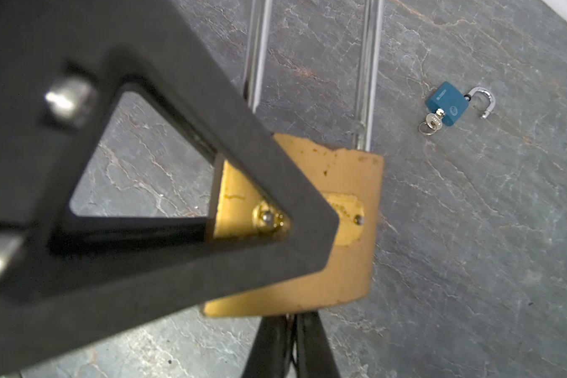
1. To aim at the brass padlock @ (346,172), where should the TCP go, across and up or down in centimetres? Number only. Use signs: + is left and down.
-2.0, -4.2
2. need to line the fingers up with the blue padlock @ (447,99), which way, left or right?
right
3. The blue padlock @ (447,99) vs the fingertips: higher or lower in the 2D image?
higher
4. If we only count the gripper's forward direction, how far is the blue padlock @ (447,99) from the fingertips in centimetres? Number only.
24.5
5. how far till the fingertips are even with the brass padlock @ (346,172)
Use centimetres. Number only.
1.4
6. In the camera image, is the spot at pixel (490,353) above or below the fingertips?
below
